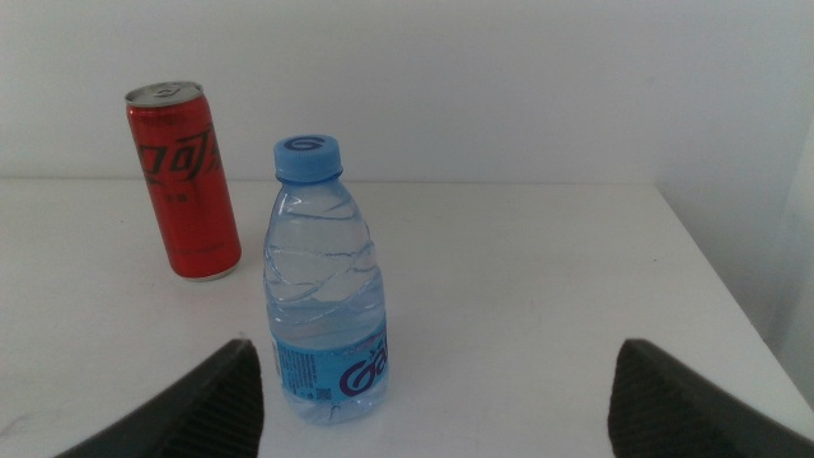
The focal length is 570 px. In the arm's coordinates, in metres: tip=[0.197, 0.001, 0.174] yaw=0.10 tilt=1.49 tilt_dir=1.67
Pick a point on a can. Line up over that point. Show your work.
Can: at (186, 181)
Going straight down, the gripper lands: below the image
Gap right in the image ≈ -0.174 m
Gap up in the image ≈ 0.311 m
Image right, in the arm's axes = (cos(yaw), sin(yaw)) = (cos(0.10), sin(0.10)) = (0.995, 0.100)
Image up, in the arm's axes = (-sin(yaw), cos(yaw)) = (-0.100, 0.995)
Move = gap right × image right + gap up × image up = -0.174 × (0.995, 0.100) + 0.311 × (-0.100, 0.995) = (-0.204, 0.292) m
New position = tip + move = (0.197, 0.001) + (-0.204, 0.292) = (-0.007, 0.293) m
Distance to move = √((-0.204)² + 0.292²) = 0.356 m
Lined up to begin with (within 0.02 m)? 0.356 ≥ 0.02, so no
